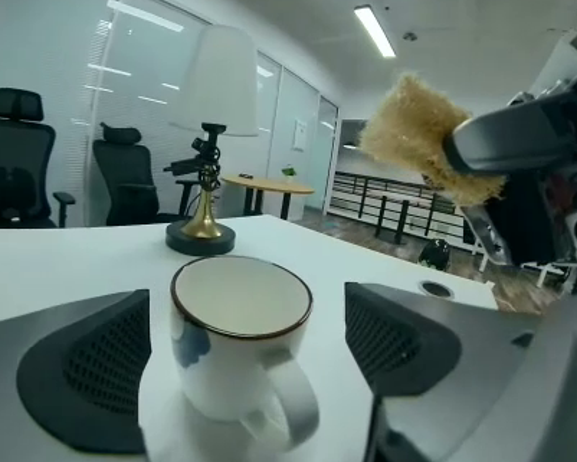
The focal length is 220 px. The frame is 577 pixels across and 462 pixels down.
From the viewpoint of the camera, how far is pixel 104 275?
21.6cm

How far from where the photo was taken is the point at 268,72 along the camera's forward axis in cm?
239.5

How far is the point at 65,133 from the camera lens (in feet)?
3.294

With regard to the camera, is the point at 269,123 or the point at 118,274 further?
the point at 269,123

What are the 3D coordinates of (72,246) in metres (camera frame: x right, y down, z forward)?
(-0.322, 0.043, 0.239)

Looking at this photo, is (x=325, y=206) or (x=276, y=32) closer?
(x=276, y=32)

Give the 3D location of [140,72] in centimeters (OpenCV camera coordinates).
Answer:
(-125.3, -132.9, 125.9)

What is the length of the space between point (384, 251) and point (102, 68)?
380.1 centimetres

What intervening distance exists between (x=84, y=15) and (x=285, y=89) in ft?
8.665

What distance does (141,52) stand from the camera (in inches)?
46.69

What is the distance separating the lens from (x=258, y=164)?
9.139ft

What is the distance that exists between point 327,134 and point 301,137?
0.972m

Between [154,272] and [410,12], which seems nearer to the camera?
[154,272]

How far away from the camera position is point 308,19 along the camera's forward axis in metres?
2.606

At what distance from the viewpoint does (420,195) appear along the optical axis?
414.3cm

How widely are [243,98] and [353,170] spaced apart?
4.930 metres

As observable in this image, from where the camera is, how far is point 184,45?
1443mm
